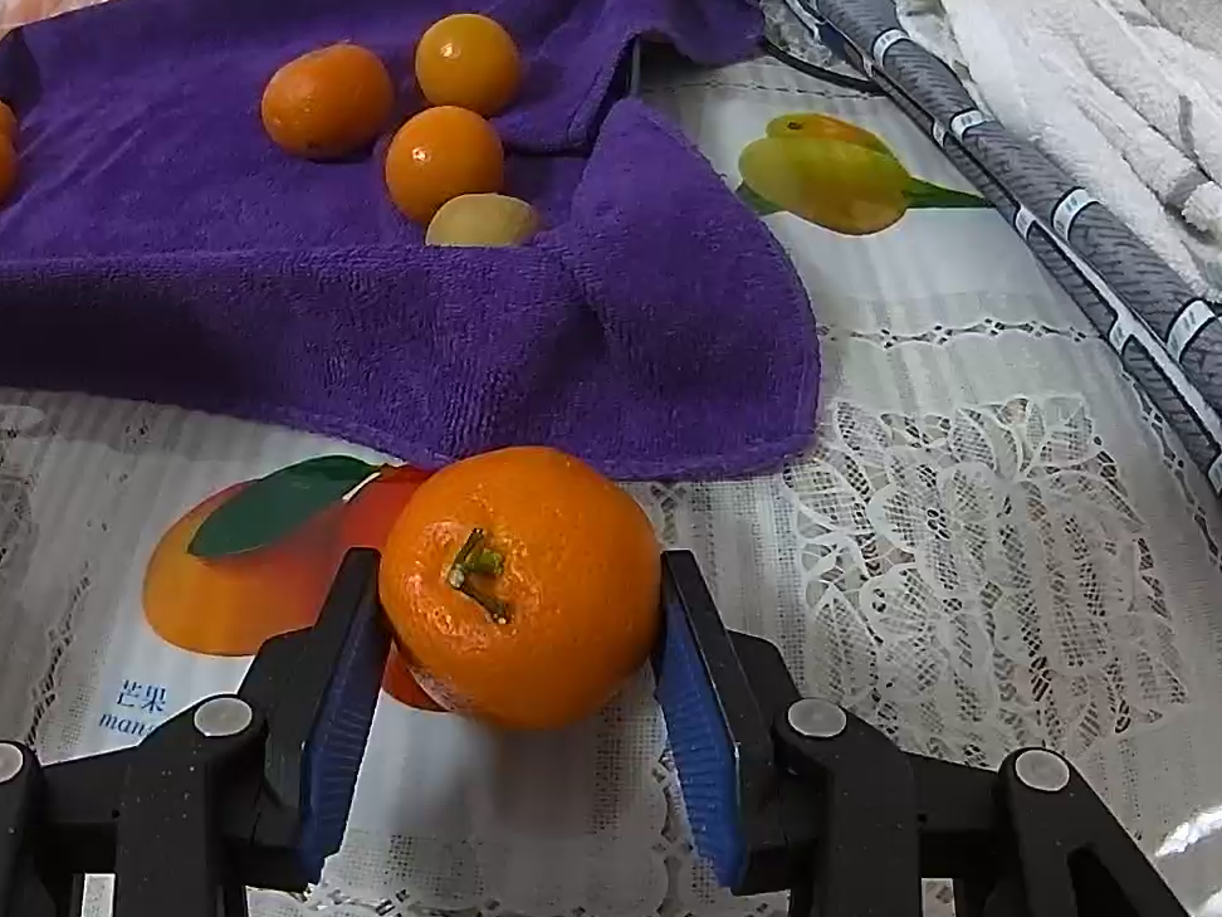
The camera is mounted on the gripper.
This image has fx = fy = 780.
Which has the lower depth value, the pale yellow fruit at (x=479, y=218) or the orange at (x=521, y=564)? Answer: the orange
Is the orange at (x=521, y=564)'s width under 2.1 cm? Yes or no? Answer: no
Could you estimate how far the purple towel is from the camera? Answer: 15.4 cm
